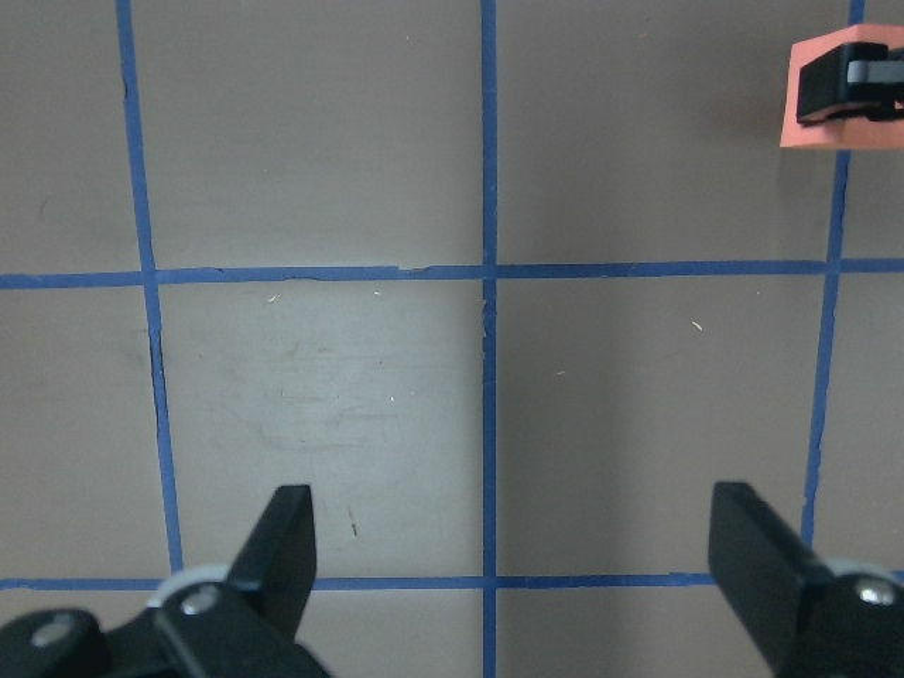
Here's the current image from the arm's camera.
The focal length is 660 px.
In the eye-in-hand camera, how far vertically is the orange block from the gripper's approach line? (Unit: centimetres) 10.5 up
If we only count the gripper's forward direction, how far is the orange block from the fingertips? (Unit: centimetres) 22.3
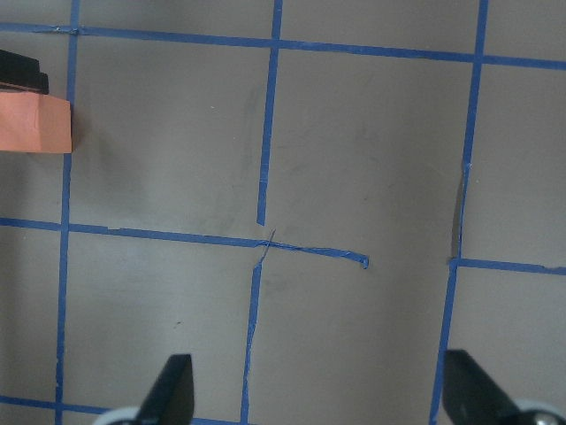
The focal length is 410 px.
In the eye-in-hand camera, how far vertically is the orange block from the gripper's approach line? (Unit: centimetres) 12.9 up
If we only count the gripper's forward direction, how far is the orange block from the fingertips? (Unit: centimetres) 29.0
